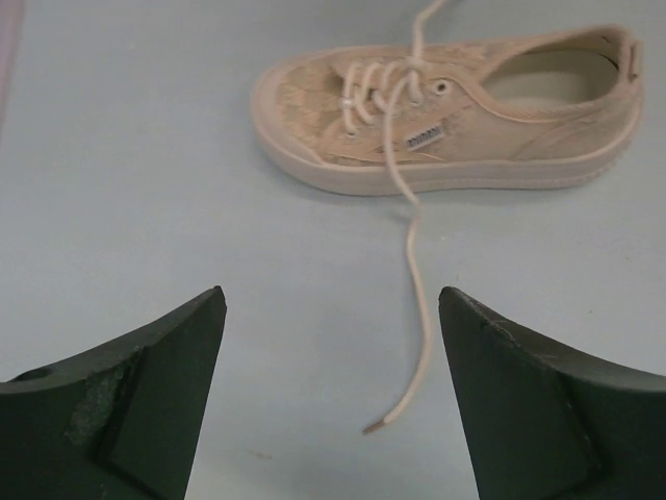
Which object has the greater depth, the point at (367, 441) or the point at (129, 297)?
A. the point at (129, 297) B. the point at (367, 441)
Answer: A. the point at (129, 297)
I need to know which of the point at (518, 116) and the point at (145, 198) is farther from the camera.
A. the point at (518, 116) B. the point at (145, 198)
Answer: B. the point at (145, 198)
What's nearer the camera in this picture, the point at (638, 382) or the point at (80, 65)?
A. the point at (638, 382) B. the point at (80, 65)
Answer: A. the point at (638, 382)
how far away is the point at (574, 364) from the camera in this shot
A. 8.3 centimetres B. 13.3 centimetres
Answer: A. 8.3 centimetres
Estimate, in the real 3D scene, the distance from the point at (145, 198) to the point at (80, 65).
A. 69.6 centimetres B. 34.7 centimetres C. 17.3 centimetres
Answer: C. 17.3 centimetres
